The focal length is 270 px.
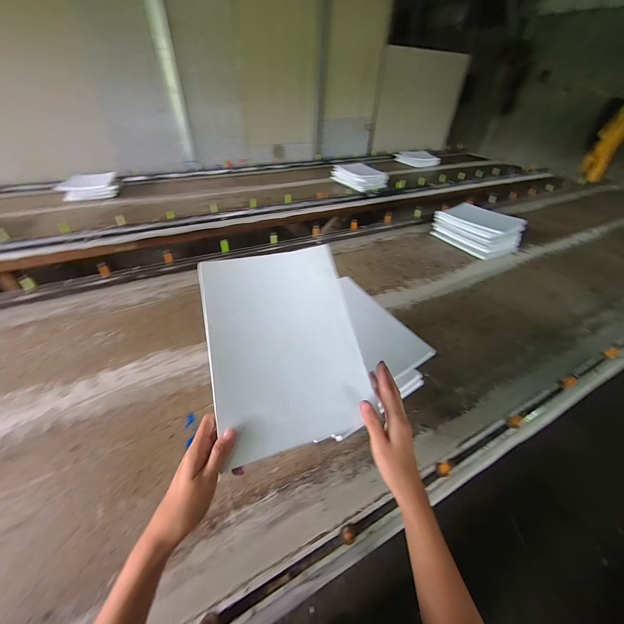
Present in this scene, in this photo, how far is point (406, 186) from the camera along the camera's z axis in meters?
1.735

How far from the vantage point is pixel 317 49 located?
2011 millimetres

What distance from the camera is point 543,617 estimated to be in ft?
3.250

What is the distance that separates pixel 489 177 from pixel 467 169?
0.192 meters

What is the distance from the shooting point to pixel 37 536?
15.88 inches

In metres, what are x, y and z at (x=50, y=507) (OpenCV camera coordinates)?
(-0.415, 0.311, 0.429)

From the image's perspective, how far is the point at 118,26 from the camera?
165.2 centimetres

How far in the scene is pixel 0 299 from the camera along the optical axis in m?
0.758

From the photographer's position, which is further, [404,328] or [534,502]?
[534,502]

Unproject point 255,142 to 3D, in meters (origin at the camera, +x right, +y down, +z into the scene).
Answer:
(-0.454, -1.359, 2.156)

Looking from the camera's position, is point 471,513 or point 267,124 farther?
point 267,124

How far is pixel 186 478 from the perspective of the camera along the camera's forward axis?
0.272m

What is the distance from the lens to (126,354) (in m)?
0.671

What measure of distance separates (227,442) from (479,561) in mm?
1489

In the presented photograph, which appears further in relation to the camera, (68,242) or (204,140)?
(204,140)

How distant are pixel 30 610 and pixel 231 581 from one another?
0.252 m

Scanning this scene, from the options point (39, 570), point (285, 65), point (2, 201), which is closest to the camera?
point (39, 570)

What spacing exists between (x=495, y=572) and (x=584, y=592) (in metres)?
0.276

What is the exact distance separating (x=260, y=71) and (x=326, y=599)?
2.937m

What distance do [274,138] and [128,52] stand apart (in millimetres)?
1027

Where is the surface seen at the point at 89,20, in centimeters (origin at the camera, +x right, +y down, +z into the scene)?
(-134.2, -175.8, 162.9)

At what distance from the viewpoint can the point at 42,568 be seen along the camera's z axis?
1.237 ft

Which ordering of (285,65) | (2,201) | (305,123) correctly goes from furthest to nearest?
(305,123)
(285,65)
(2,201)
